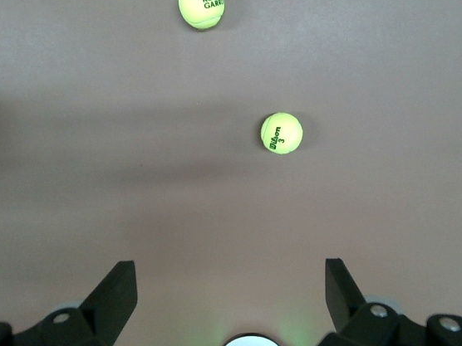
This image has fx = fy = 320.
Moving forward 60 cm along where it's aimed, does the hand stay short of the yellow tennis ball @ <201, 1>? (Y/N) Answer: N
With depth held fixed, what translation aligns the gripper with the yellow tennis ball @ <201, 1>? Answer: 5.9 cm left and 23.5 cm up
